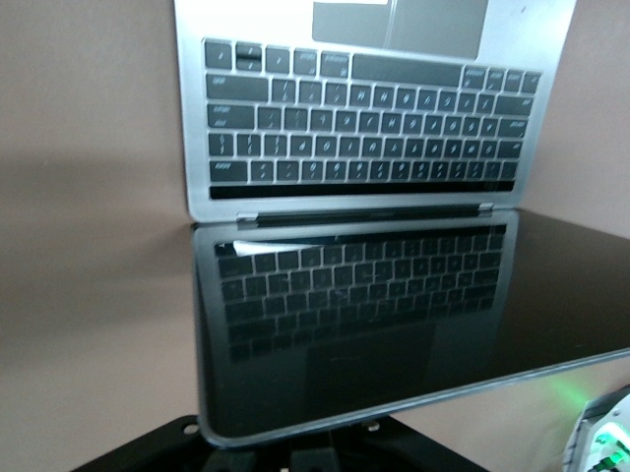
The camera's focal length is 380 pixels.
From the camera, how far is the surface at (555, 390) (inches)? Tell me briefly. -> The depth of the surface at (555, 390) is 21.1 in.
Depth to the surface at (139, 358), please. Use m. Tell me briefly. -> The z-distance from the camera to the surface at (139, 358) is 0.309 m.
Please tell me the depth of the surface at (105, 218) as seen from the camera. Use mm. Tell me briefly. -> The camera is separated from the surface at (105, 218) by 261 mm.
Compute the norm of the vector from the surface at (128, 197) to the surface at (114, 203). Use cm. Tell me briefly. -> The straight-line distance between the surface at (128, 197) and the surface at (114, 203) is 1.0 cm.
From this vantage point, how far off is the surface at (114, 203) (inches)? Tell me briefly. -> In this image, the depth of the surface at (114, 203) is roughly 10.2 in.
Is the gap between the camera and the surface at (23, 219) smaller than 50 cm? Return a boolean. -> true
